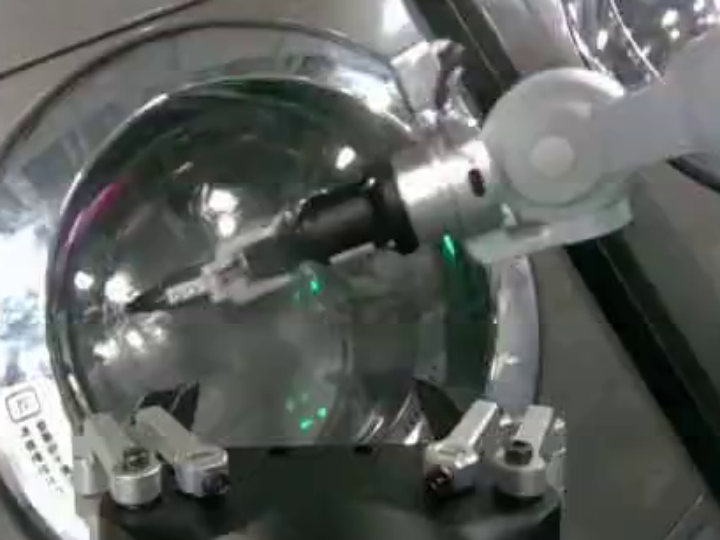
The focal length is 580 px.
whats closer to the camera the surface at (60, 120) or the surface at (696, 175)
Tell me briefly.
The surface at (60, 120), it seems.

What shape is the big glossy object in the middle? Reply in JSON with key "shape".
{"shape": "round"}

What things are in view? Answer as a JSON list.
["robot arm", "gripper parts", "large shiny rounded object", "label with printed text"]

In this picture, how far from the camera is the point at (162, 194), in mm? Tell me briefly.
Estimated at 554mm.

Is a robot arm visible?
Yes, a robot arm is visible.

